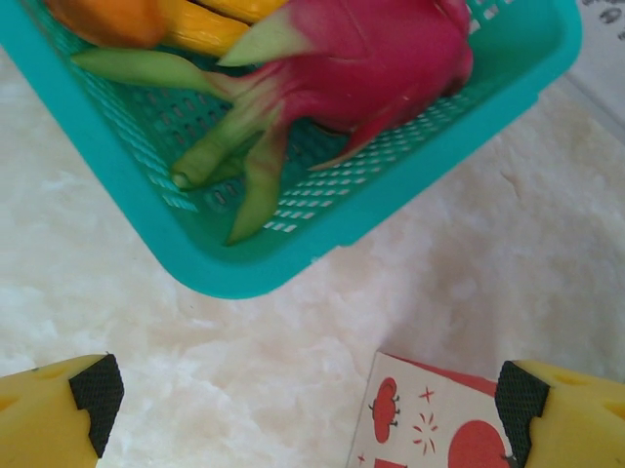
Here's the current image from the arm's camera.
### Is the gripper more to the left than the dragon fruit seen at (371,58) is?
Yes.

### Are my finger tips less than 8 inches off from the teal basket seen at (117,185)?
Yes.

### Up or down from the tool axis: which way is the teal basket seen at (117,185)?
Up.

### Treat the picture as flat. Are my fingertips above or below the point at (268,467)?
Above.

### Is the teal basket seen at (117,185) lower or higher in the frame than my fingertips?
Higher.

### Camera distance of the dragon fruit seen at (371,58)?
Approx. 7.3 inches.

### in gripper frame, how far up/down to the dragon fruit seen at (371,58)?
Up by 2.7 inches.

